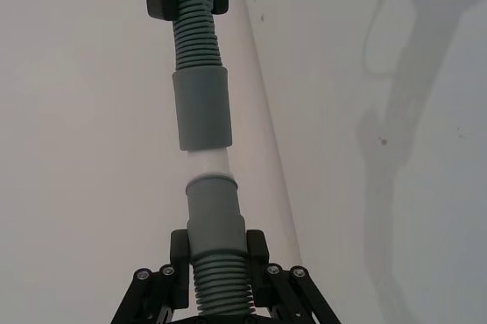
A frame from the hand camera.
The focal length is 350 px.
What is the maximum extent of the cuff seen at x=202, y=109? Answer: About 0.040 m.
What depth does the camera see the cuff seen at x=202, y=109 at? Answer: Maybe 0.166 m.
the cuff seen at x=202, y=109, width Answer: About 0.026 m across.
